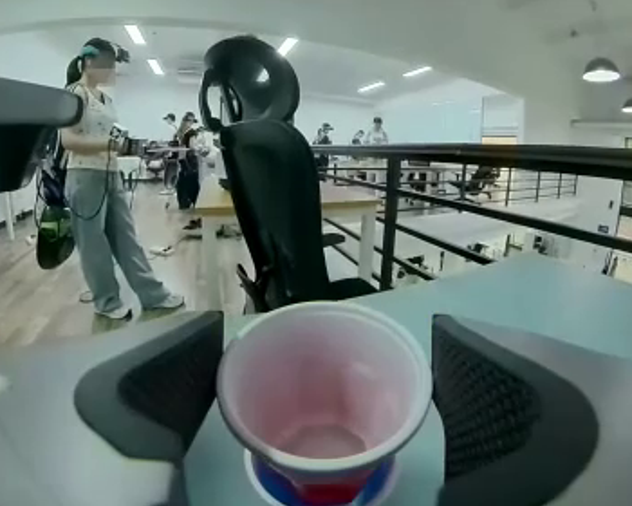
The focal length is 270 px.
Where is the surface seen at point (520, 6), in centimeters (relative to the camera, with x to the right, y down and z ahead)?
(309.1, -343.2, 234.2)

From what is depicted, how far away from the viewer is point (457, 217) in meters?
3.554

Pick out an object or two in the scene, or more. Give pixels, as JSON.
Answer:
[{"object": "red cup", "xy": [327, 488]}, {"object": "pink cup", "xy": [324, 393]}]

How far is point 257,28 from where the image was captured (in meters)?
1.972

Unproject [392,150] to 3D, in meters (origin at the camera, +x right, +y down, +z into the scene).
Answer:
(0.373, -0.481, 1.215)

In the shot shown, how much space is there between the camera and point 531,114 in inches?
142.30

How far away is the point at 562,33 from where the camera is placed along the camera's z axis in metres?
2.613

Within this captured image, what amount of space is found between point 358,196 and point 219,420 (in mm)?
1153

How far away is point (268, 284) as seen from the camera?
0.750 metres

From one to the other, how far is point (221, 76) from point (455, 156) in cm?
84.7

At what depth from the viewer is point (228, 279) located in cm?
218.3

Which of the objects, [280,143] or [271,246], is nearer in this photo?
[280,143]

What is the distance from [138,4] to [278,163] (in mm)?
2740

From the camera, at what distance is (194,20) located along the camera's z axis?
5.764 feet

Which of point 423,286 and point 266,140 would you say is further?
point 423,286

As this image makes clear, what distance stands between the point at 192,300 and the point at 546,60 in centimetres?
625.9

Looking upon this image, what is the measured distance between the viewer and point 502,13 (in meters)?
2.500

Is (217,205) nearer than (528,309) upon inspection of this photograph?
No
